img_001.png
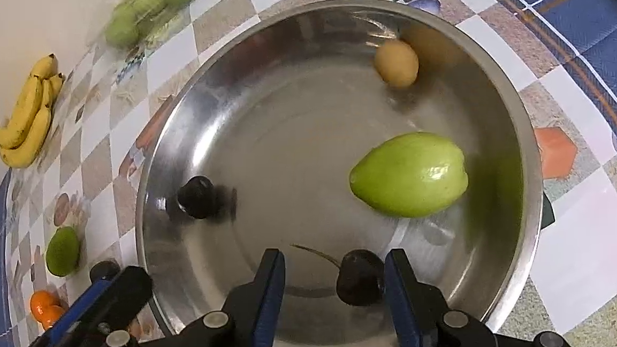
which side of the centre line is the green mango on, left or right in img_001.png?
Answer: right
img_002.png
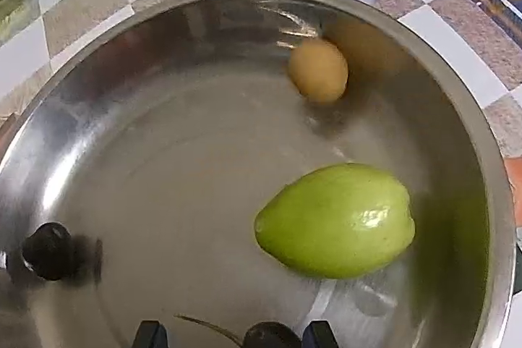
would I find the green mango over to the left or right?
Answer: right
